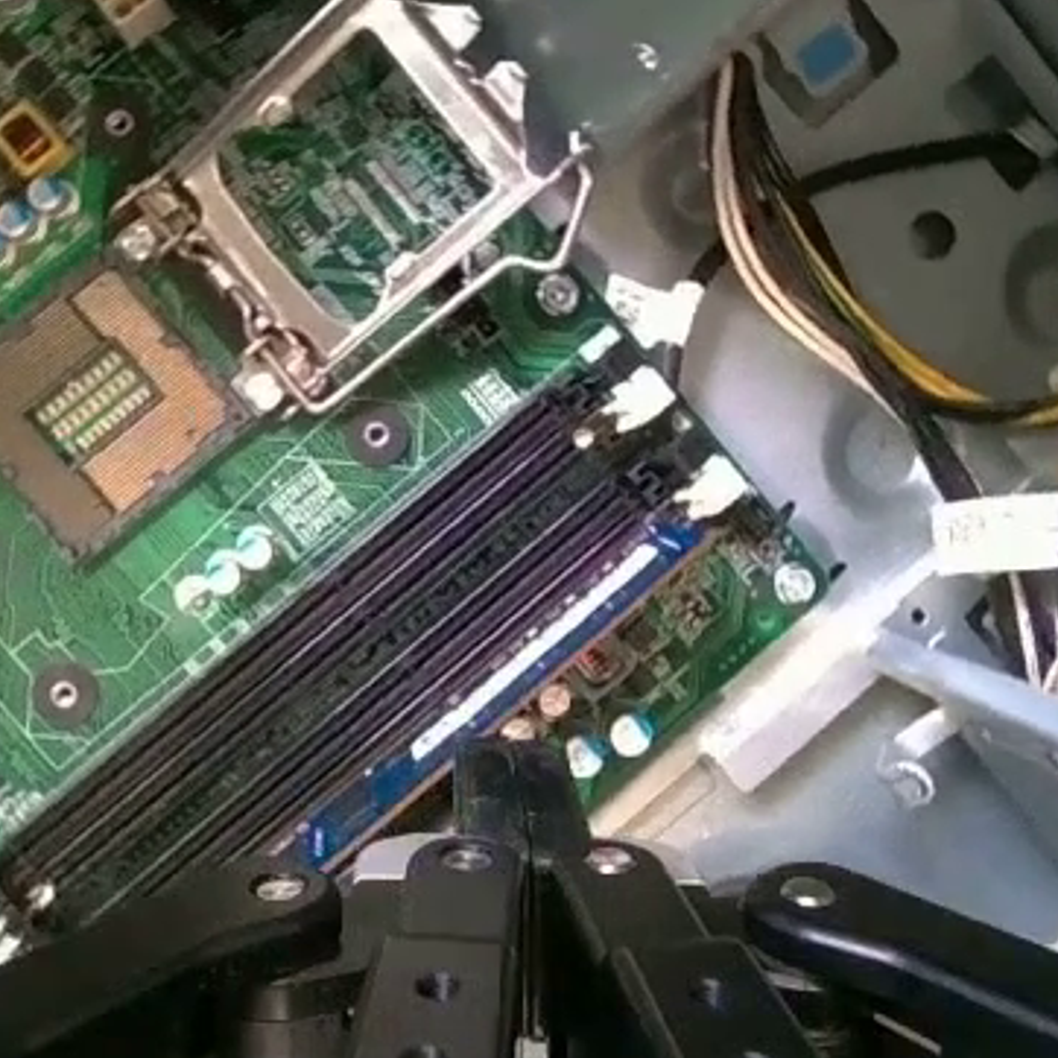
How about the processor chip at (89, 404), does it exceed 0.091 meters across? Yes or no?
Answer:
no
